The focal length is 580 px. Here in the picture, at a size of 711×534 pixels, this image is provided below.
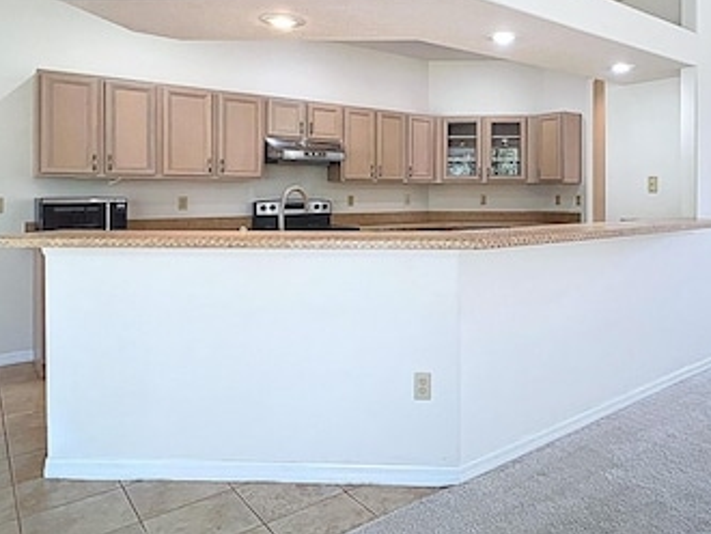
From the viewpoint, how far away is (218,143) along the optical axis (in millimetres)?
4959

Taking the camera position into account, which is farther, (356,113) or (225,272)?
(356,113)

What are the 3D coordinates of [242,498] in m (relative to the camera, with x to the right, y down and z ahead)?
(-0.41, 0.91, 2.66)

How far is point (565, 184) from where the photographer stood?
5533 millimetres

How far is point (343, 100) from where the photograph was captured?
5.74 m

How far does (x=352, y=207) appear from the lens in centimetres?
605

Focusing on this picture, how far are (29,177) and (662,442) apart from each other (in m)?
4.58

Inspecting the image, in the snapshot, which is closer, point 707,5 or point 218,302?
point 218,302

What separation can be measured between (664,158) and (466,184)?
7.95ft

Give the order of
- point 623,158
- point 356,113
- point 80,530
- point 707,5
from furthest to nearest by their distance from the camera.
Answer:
point 356,113 > point 623,158 > point 707,5 > point 80,530

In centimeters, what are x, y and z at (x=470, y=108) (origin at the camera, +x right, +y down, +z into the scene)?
(127, -173, 605)

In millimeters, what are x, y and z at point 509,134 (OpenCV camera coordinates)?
(1607, -1375, 5719)

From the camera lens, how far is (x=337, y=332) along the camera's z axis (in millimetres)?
2661

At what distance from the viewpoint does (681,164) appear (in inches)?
145

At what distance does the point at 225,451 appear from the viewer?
112 inches

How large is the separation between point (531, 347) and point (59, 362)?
6.91ft

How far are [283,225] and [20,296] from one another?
6.24ft

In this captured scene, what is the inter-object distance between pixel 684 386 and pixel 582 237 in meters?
1.54

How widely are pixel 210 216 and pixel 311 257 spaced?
2887 millimetres

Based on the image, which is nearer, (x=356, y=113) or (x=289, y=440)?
(x=289, y=440)

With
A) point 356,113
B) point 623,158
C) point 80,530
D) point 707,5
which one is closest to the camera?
point 80,530

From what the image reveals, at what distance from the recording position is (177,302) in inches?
110

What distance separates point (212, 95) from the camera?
490cm
